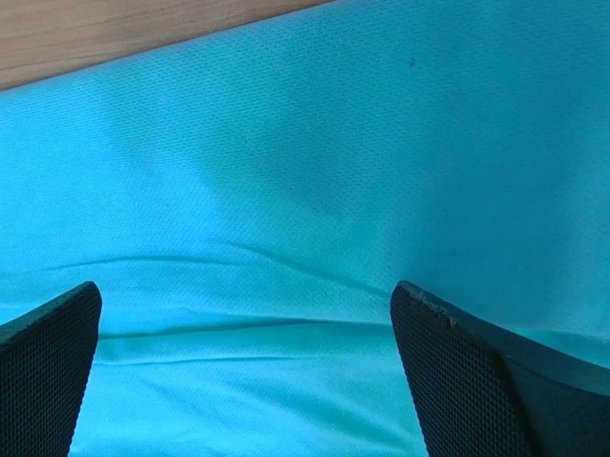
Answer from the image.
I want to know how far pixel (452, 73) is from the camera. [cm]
14.8
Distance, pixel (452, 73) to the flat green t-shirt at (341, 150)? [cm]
4.1
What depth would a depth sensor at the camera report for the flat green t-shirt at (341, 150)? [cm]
16.7
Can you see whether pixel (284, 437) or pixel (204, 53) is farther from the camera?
pixel (284, 437)
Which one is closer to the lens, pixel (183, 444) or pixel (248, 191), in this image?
pixel (248, 191)
